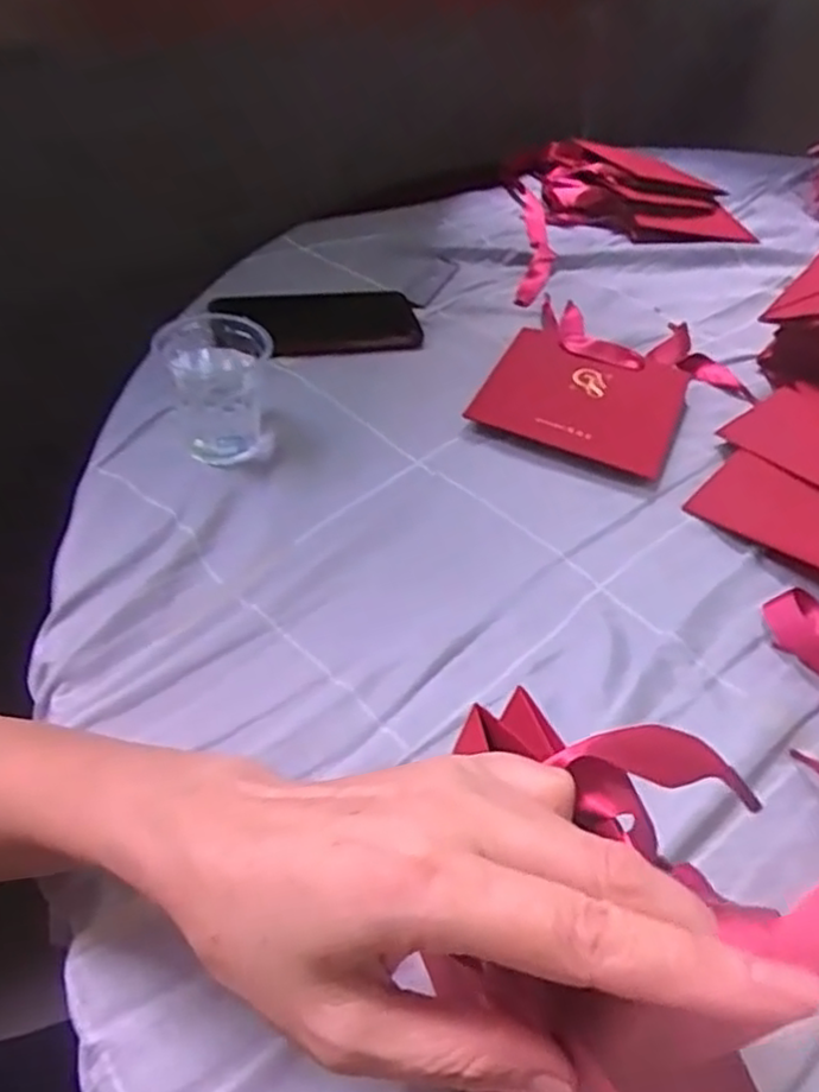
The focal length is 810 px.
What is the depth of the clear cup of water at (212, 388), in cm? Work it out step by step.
Endpoints: (210, 311), (211, 465)
Physical size ≈ 10.2 cm
Apparent size = √((211 - 210)² + (465 - 311)²) = 154 px
Depth = focal length · physical size / apparent size = 810 · 10.2 / 154 = 53.6 cm
